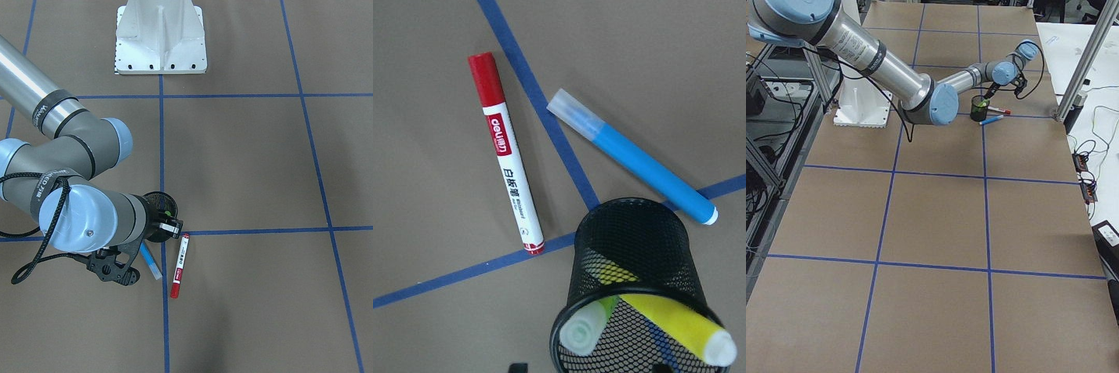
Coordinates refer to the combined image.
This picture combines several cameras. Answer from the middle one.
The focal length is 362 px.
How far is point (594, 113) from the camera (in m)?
0.230
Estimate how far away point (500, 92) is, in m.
0.226
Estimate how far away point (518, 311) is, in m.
0.313
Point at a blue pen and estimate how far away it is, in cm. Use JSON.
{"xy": [636, 165], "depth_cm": 22.9}
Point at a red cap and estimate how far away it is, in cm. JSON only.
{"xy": [487, 80], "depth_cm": 21.9}
